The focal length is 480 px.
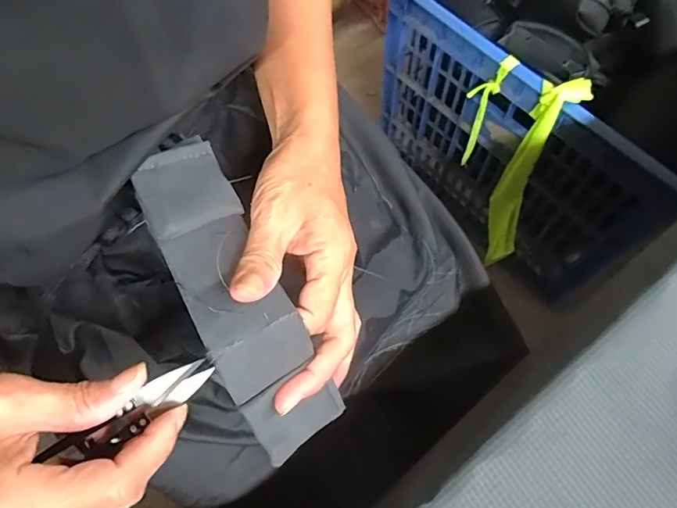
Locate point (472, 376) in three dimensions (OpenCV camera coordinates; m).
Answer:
(0.110, 0.100, 0.392)

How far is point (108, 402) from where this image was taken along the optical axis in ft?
0.654

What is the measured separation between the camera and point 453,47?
83.4 cm

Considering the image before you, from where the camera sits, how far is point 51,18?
0.435 ft

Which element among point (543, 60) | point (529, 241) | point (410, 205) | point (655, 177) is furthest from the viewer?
point (529, 241)

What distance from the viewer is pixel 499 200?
0.880 meters

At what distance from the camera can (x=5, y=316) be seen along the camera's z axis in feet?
1.071

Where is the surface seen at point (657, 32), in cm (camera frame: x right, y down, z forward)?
(53.1, -36.9, 79.7)

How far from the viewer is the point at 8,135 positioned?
0.170 m

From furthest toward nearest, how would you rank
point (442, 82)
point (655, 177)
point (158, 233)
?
point (442, 82)
point (655, 177)
point (158, 233)

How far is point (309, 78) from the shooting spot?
0.869ft

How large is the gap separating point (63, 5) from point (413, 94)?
3.193ft

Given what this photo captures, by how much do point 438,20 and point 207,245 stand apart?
2.455 feet

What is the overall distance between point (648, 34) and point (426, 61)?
375 mm

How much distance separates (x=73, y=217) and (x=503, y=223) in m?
0.787

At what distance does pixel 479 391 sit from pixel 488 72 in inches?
23.56

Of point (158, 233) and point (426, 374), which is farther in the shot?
point (426, 374)

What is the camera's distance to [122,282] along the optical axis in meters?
0.287

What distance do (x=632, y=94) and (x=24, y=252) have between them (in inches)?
36.85

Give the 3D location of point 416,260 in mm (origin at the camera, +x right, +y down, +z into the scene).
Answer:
(64, 5, 395)

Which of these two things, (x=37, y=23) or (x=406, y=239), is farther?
(x=406, y=239)

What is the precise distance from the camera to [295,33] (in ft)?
0.885

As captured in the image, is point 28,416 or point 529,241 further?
point 529,241
